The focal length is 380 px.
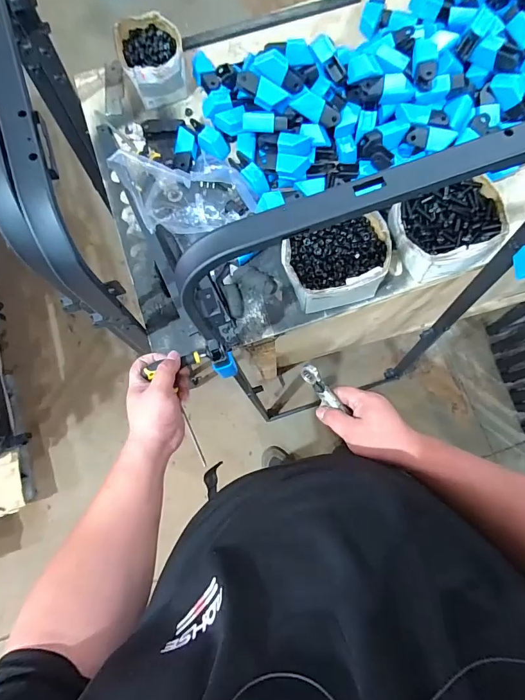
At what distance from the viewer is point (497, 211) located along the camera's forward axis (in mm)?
595

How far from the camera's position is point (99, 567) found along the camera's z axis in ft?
1.196

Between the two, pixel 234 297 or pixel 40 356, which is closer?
pixel 234 297

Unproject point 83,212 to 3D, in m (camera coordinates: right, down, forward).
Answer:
(-0.744, -0.572, 1.571)

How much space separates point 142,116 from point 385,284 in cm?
56.6

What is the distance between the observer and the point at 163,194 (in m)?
0.687

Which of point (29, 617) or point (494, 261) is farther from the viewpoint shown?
point (494, 261)

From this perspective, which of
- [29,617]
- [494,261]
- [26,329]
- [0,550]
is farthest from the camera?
[26,329]

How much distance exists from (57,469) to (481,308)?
1.659 meters

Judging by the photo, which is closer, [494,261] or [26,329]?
[494,261]

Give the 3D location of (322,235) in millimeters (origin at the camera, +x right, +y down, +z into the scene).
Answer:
(98, -187, 619)

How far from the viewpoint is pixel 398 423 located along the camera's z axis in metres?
0.441

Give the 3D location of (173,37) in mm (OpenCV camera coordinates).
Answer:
(-165, -577, 707)

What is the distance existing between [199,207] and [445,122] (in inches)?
17.59

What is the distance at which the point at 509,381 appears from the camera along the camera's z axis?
4.389 ft

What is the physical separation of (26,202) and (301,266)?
384mm

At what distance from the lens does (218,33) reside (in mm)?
746

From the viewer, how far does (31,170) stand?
36.9cm

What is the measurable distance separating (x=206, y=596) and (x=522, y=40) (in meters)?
0.928

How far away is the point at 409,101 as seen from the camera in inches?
25.48

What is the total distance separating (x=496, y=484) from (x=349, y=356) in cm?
101.0

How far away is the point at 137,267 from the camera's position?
68.6 cm

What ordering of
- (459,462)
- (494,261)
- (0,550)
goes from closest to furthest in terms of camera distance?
(459,462) < (494,261) < (0,550)
